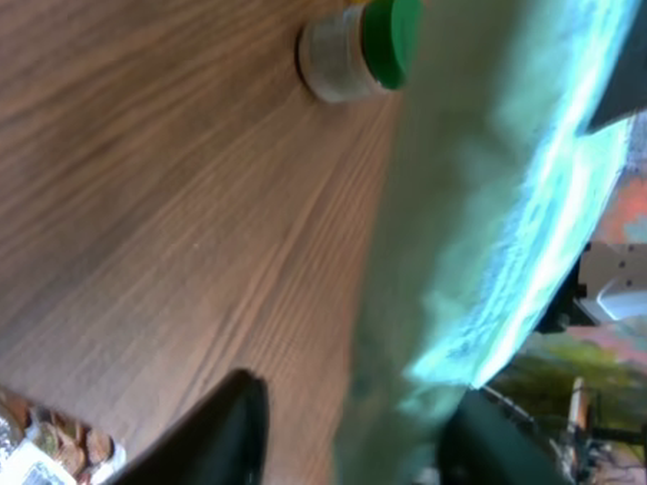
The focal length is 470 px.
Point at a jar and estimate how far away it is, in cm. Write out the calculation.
Location: (357, 45)
Opposite edges: (352, 6), (378, 94)
Span in the image = √((378 − 352)² + (94 − 6)²) = 92 px
Real span ≈ 6.4 cm
Distance = focal length × real span / span in the image = 470 × 6.4 / 92 = 32.7 cm
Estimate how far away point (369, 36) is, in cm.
31.8
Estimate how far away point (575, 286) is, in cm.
42.5
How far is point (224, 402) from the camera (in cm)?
7.6
